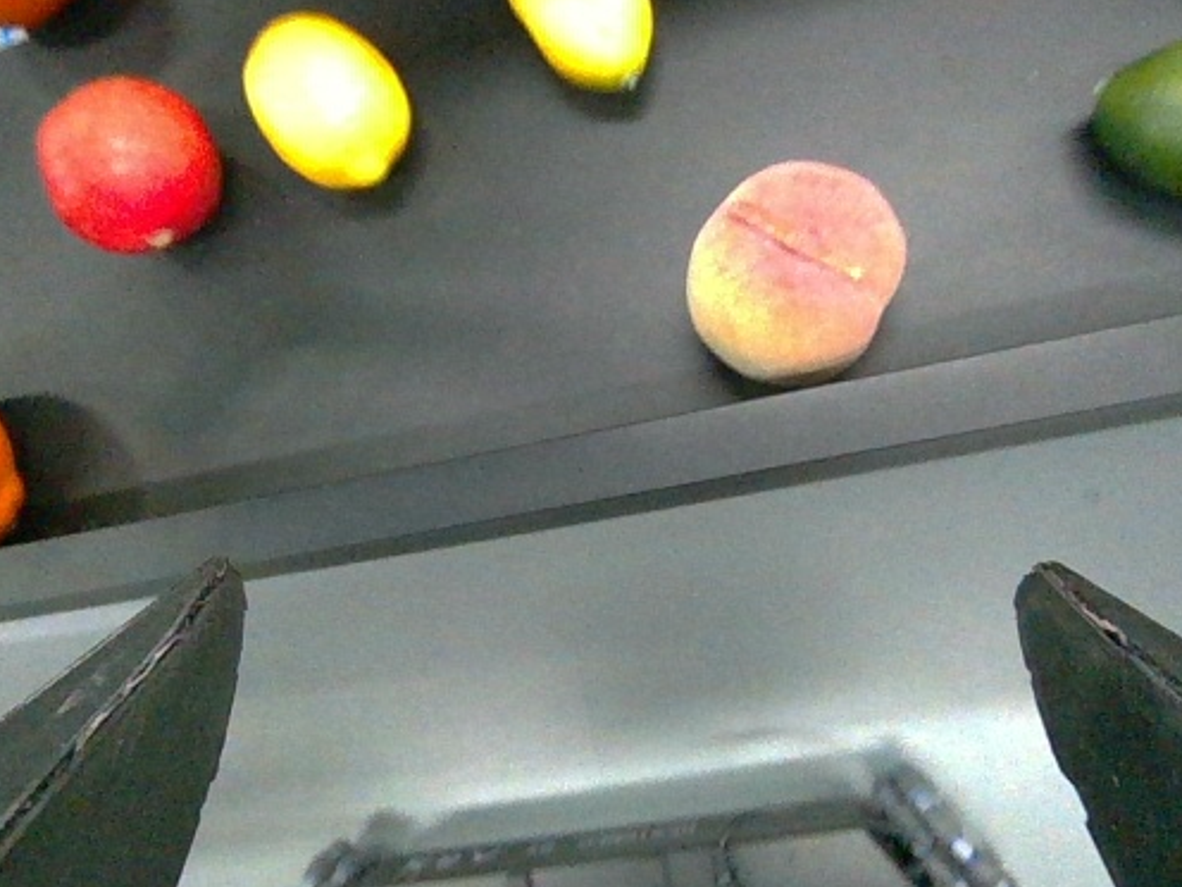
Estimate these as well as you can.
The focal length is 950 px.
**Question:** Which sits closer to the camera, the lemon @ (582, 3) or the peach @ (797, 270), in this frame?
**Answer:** The peach

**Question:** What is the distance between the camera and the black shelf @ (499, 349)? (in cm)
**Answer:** 43.0 centimetres

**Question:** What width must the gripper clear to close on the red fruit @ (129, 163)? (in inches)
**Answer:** 3.0 inches

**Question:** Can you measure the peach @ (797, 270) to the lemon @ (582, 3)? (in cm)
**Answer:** 15.3 centimetres

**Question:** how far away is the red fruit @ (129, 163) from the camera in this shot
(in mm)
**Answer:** 412 millimetres

